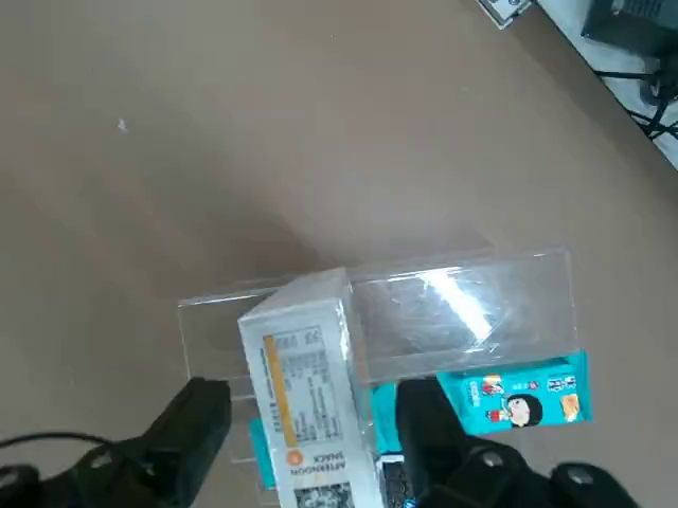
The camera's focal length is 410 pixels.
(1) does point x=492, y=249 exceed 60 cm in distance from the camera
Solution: nope
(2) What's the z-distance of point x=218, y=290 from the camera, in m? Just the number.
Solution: 0.448
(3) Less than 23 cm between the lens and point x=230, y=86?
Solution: nope
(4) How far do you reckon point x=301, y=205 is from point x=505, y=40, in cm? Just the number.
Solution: 27.7
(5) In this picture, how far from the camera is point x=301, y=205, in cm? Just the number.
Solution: 44.1
